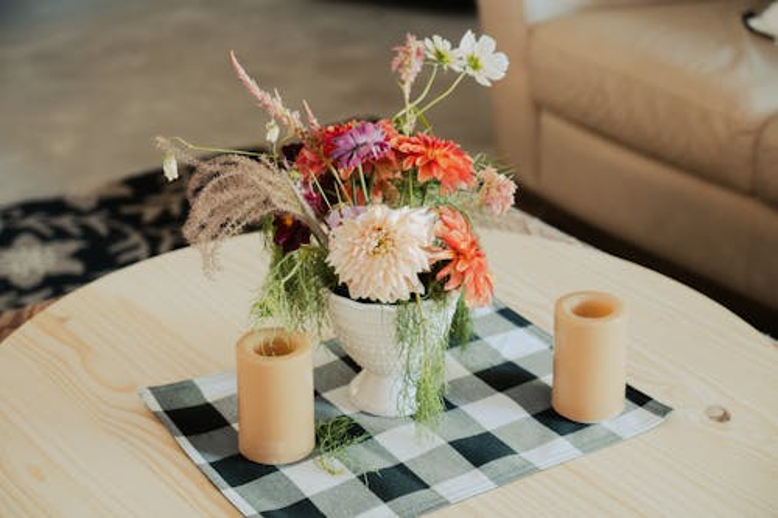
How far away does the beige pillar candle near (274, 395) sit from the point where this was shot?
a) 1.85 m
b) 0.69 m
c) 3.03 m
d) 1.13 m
a

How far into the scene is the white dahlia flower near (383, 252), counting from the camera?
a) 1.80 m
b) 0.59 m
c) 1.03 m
a

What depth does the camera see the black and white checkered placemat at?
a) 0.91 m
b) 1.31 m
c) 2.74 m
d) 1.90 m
d

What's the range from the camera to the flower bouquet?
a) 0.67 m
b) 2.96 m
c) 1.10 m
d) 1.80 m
d

